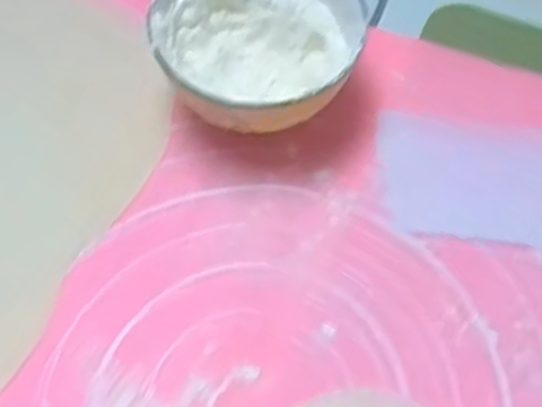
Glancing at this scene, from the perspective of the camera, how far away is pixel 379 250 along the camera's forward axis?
18.57 inches

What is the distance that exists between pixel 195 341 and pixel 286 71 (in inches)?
6.63

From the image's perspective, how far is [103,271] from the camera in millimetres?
468

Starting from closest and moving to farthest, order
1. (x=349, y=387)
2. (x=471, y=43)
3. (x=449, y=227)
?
(x=349, y=387) < (x=449, y=227) < (x=471, y=43)

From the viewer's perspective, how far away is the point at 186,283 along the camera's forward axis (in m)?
0.461

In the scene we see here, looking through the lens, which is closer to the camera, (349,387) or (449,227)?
(349,387)

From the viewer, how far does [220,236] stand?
479mm

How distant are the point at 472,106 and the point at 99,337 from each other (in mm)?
252

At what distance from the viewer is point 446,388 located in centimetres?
43.3

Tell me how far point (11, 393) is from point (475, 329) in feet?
0.777

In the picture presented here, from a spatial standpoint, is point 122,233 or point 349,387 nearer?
point 349,387

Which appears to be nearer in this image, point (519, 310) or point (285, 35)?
point (519, 310)

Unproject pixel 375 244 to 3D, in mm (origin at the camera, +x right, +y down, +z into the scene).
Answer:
(56, 22, 473)

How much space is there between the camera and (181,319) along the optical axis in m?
0.451

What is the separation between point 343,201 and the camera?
0.489 meters

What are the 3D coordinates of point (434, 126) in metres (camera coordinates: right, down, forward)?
(0.094, -0.045, 0.509)

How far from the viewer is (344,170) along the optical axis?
49.9 centimetres

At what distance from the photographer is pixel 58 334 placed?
45.2 centimetres

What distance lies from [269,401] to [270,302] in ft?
0.178

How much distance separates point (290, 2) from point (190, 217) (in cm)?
13.8

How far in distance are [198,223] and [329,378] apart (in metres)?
0.114

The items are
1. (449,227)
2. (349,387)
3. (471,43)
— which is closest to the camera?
(349,387)

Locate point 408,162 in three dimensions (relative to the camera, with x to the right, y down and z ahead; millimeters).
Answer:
(78, -23, 497)
